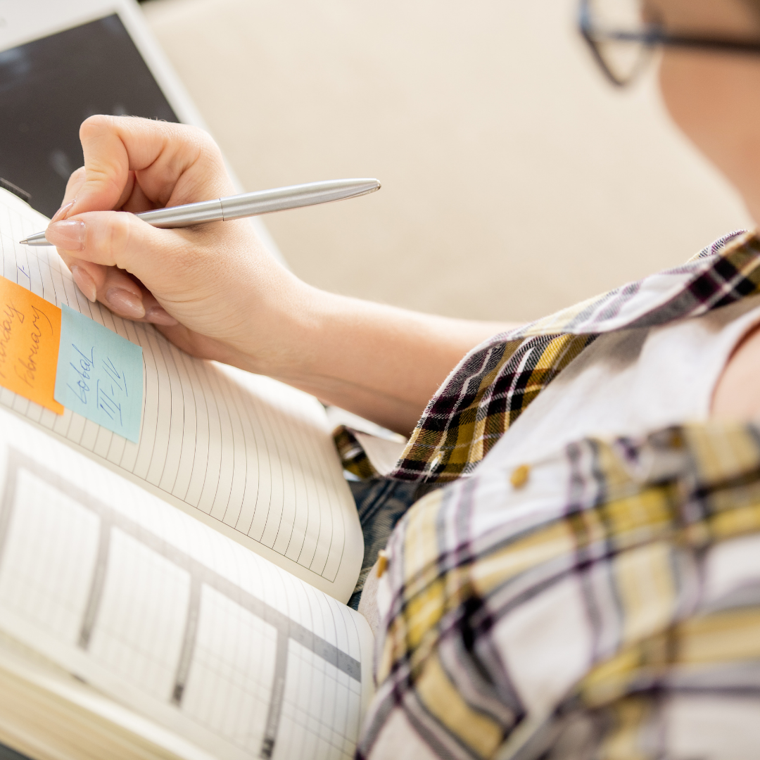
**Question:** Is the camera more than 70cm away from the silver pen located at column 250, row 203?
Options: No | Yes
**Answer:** No

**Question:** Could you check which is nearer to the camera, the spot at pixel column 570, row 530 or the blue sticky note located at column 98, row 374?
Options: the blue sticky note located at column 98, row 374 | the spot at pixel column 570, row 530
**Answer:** the spot at pixel column 570, row 530

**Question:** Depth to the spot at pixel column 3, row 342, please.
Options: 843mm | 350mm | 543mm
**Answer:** 350mm

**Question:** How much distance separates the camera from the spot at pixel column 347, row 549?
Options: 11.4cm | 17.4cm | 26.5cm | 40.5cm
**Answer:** 40.5cm

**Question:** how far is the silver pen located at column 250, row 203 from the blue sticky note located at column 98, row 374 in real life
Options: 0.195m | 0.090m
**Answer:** 0.090m

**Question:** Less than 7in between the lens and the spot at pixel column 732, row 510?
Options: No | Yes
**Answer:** No

